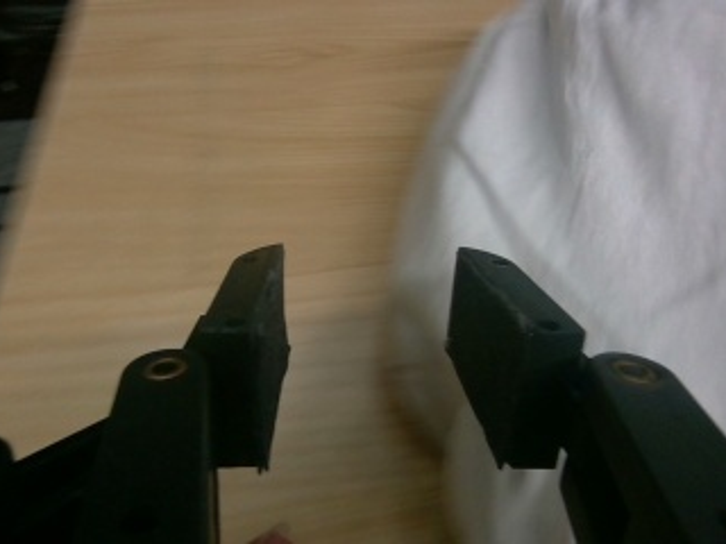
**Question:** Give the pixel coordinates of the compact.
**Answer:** not in view

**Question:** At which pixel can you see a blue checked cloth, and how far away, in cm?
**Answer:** not found

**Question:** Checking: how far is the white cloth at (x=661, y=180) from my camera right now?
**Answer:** 23.1 centimeters

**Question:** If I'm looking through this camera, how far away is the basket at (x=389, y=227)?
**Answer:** no basket in view

